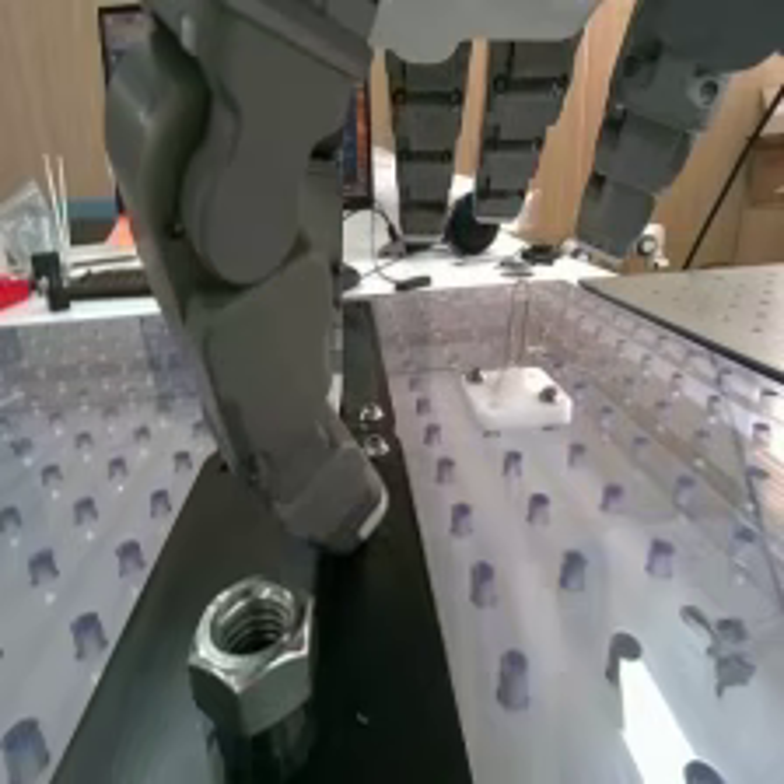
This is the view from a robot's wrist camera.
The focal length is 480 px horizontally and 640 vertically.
If the robot picked up the metal hex nut, which horizontal direction would it need to carry it to reach the monitor? Left.
Against the metal hex nut, is the monitor nearer to or farther from the camera? Reply closer or farther. Farther.
To get to the monitor, what vertical direction in the photo does the metal hex nut need to move in? Up.
width of the metal hex nut more than 3.6 centimetres? Return a boolean. False
